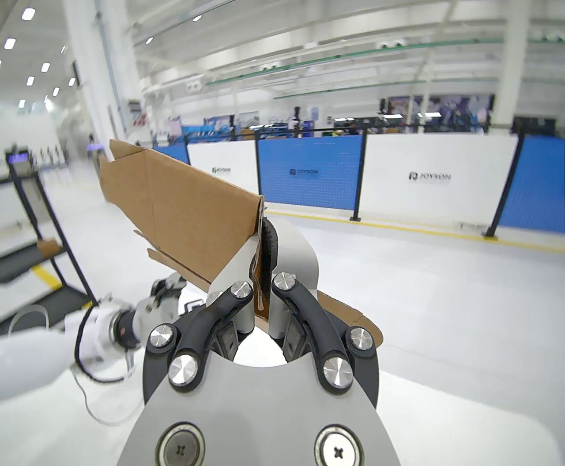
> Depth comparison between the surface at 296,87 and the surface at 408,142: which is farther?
the surface at 296,87
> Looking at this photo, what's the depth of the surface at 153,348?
7 cm
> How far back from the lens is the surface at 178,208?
15 cm
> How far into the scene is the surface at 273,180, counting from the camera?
291 cm
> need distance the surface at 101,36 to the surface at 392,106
501 cm
